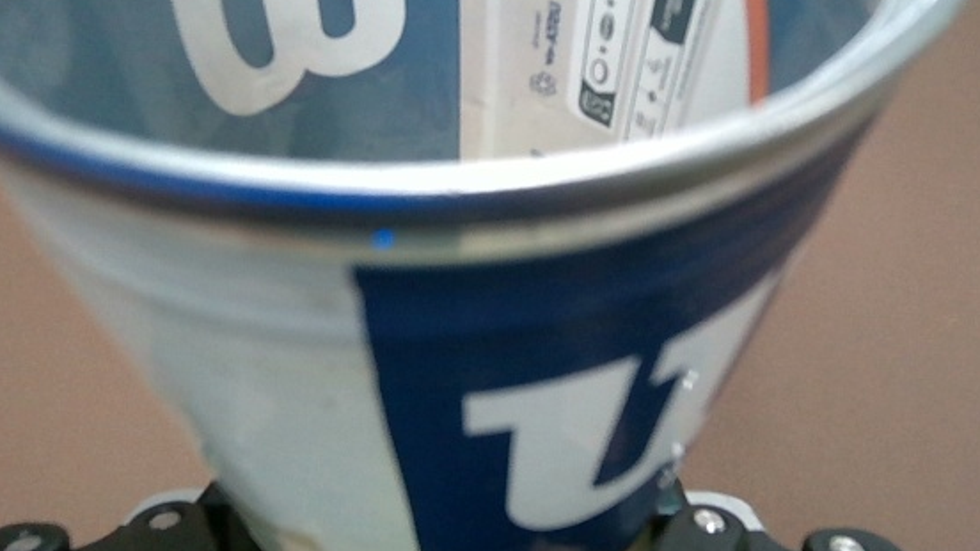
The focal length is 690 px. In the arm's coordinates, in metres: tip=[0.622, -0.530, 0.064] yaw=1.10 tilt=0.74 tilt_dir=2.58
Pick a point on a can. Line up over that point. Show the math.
Can: pixel (428, 107)
Spot straight below the gripper: (455, 468)
Offset right in the picture ≈ -0.009 m
Offset up in the picture ≈ 0.075 m
Picture right, in the arm's axes = (cos(yaw), sin(yaw)) = (cos(1.10), sin(1.10)) = (0.454, 0.891)
Picture up, in the arm's axes = (-sin(yaw), cos(yaw)) = (-0.891, 0.454)
Move = offset right × picture right + offset up × picture up = -0.009 × (0.454, 0.891) + 0.075 × (-0.891, 0.454) = (-0.071, 0.026) m
Target = tip + move = (0.622, -0.530) + (-0.071, 0.026) = (0.551, -0.504) m
Length of the move = √((-0.071)² + 0.026²) = 0.076 m
Lined up before moving (within 0.02 m)? 0.076 ≥ 0.02, so no
